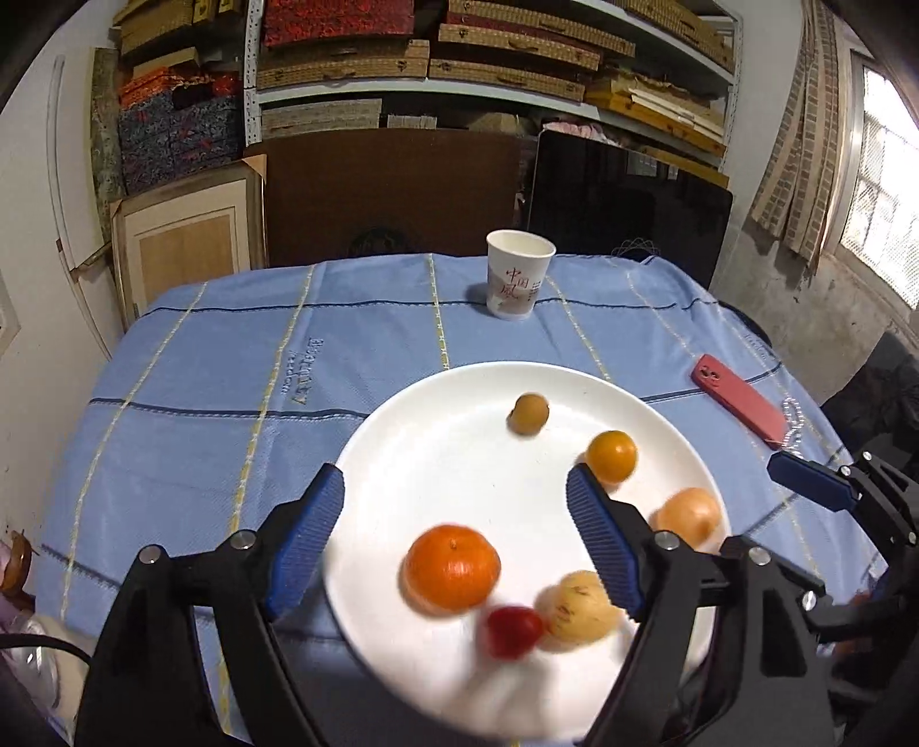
Ranked by vertical place in the image, with rank 1 nearest the top edge, which of the red cherry tomato near (512, 631) or the paper cup has the lower-numbered rank?
A. the red cherry tomato
B. the paper cup
-> B
If the gripper ignored the item closer to the image's top edge, which of the red cherry tomato near (512, 631) or the red phone would it pick?
A. the red phone
B. the red cherry tomato
-> B
Which direction, right or left as seen in the image, should the red phone be nudged to get it farther from the red cherry tomato near (512, 631)?
A. right
B. left
-> A
Which way in the image should the red phone be dragged so it ends up nearer the red cherry tomato near (512, 631), left or right?
A. right
B. left
-> B
Would an on-camera flash light the red phone more strongly than the red cherry tomato near (512, 631)?
A. yes
B. no
-> B
If a lid made to fit the red cherry tomato near (512, 631) were put over the paper cup, would it be too small?
A. no
B. yes
-> B
